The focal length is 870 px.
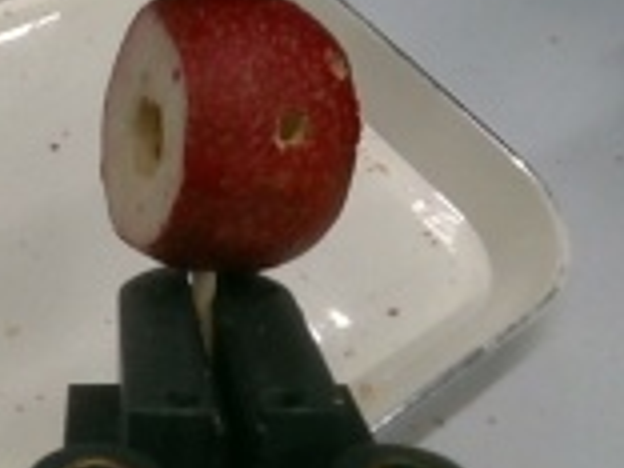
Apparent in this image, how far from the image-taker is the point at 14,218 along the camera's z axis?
6.93 inches

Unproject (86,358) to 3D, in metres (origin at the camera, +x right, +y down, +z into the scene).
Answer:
(-0.043, 0.024, 0.163)

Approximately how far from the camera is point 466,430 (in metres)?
0.187

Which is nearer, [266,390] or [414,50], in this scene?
[266,390]

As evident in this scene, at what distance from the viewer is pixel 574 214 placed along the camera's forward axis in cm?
23.8

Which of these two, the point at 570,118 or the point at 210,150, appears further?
the point at 570,118

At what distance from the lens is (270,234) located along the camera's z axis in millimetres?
88

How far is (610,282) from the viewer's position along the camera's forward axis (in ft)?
0.745

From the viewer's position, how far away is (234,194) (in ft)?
0.279

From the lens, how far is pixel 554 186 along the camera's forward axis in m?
0.242

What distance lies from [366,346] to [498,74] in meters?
0.110

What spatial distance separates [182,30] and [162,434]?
0.129 ft

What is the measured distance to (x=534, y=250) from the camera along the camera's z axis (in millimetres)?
205

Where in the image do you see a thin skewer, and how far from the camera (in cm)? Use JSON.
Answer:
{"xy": [202, 286], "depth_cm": 9.5}

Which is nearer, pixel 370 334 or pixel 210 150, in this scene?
pixel 210 150

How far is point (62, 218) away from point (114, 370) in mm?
38

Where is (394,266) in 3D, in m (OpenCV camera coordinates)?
(0.017, 0.007, 0.203)
